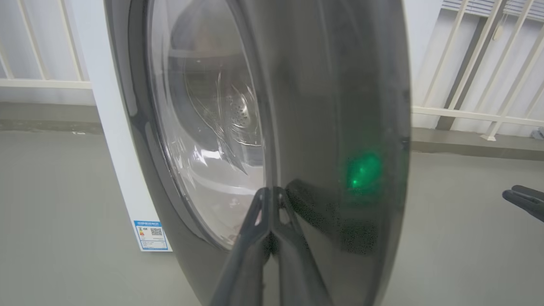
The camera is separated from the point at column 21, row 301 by 48.5 centimetres.
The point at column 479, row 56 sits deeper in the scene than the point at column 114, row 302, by 76.1 centimetres.
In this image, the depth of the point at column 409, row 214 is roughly 85.8 centimetres.
